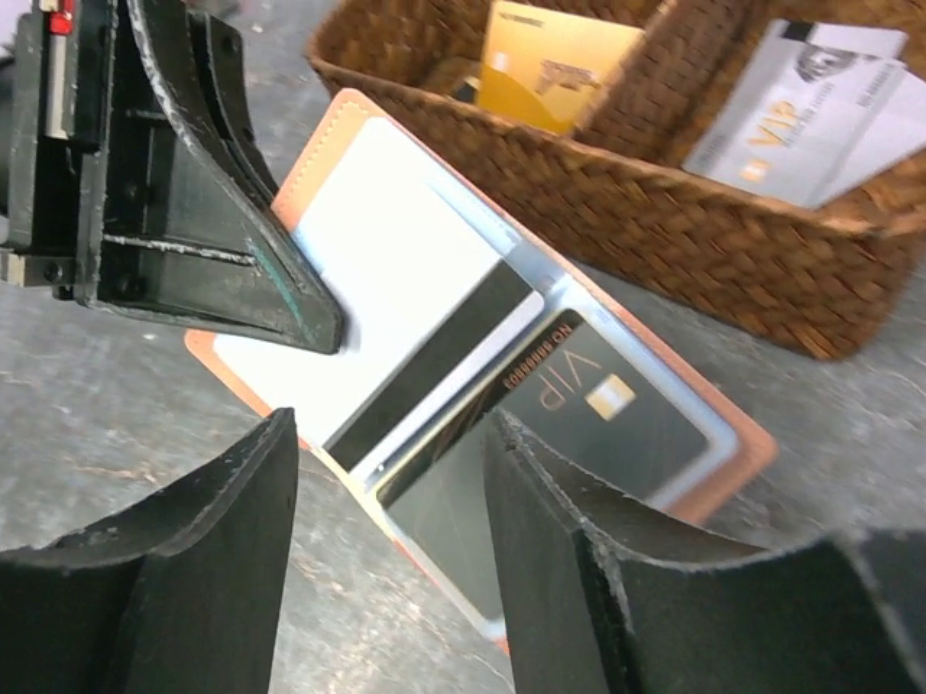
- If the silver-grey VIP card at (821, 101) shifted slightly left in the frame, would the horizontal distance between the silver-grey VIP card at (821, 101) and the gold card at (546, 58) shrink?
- yes
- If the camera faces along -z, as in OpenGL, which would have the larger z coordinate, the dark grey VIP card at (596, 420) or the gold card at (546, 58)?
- the dark grey VIP card
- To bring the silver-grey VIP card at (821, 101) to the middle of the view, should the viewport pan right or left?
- right
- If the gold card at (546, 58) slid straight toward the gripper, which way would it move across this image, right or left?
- left
